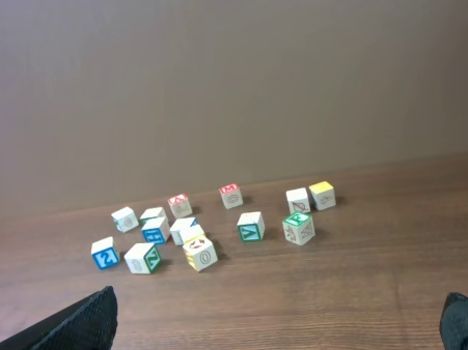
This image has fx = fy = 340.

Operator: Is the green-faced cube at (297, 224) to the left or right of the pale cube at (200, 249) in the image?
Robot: Right
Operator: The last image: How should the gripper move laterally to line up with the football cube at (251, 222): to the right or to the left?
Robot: Left
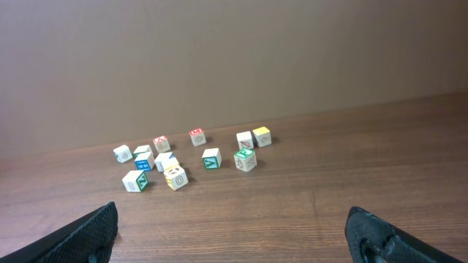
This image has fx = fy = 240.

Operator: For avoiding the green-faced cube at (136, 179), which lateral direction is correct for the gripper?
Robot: Right
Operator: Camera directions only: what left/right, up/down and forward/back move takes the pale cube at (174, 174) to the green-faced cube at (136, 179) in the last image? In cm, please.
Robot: 7.4cm to the left, then 1.1cm down, then 0.8cm forward
